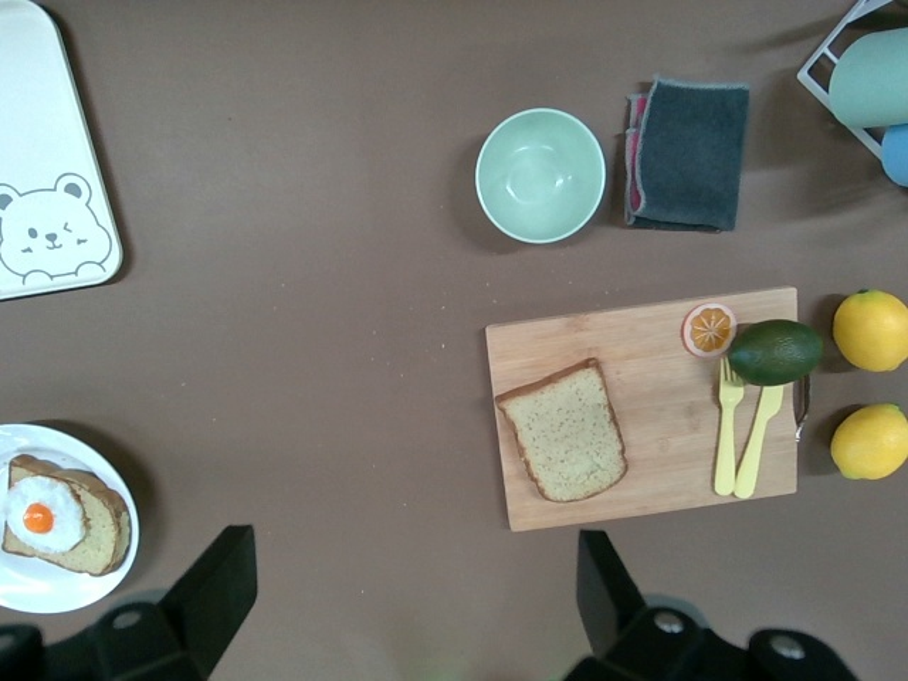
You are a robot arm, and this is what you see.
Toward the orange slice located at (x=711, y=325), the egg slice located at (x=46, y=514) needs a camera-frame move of 27.7 inches right, 7.9 inches up and 0.4 inches back.
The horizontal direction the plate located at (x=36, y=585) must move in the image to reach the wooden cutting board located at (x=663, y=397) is right.
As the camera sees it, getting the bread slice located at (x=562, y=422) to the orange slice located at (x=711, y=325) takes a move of 6.1 inches right, 4.0 inches up and 0.4 inches back.
